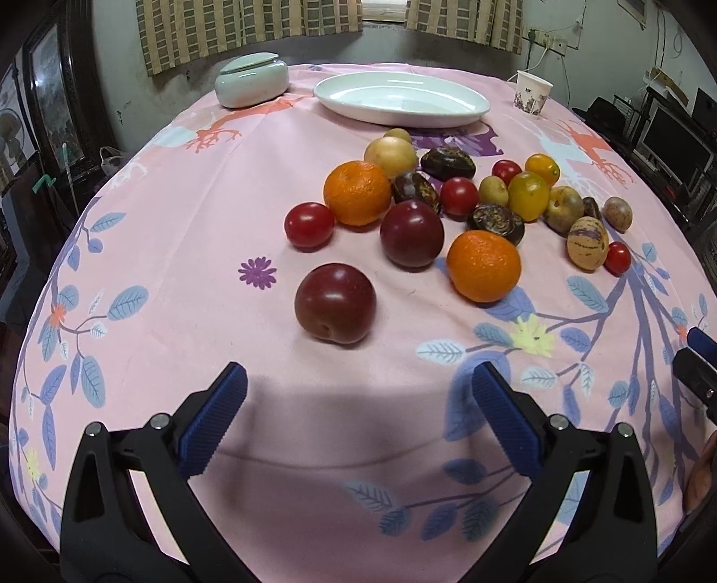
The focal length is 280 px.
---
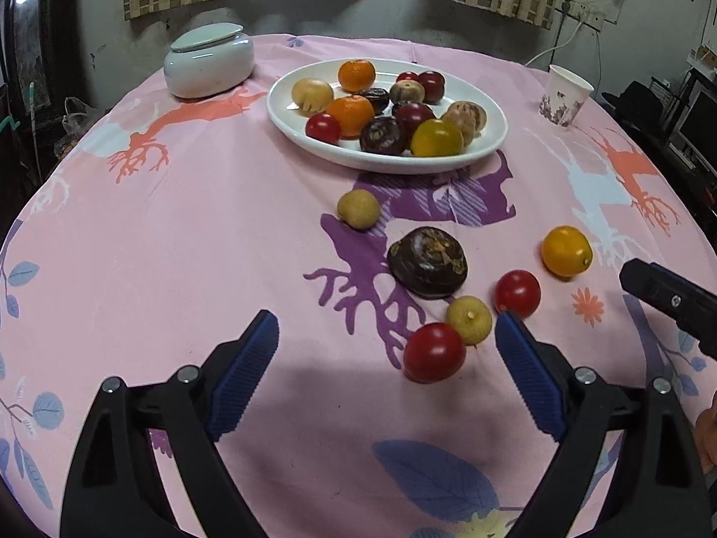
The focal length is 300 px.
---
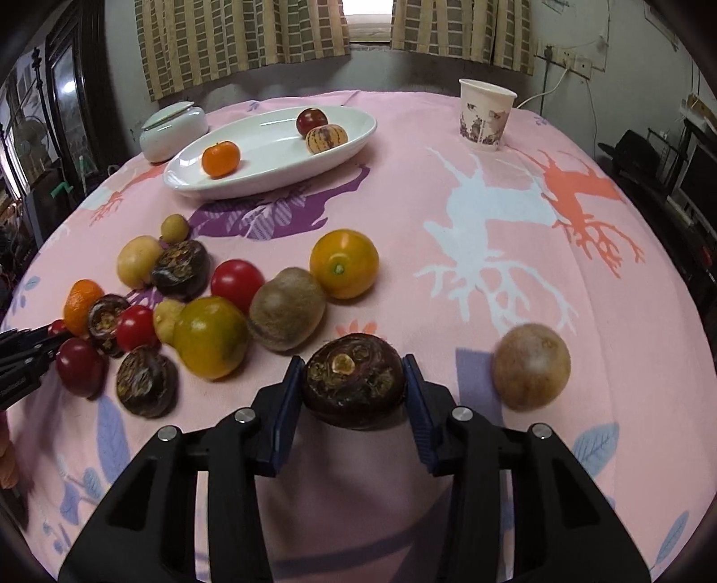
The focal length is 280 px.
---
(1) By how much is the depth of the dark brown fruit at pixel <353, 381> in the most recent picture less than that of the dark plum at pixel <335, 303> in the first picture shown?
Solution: 2.4 cm
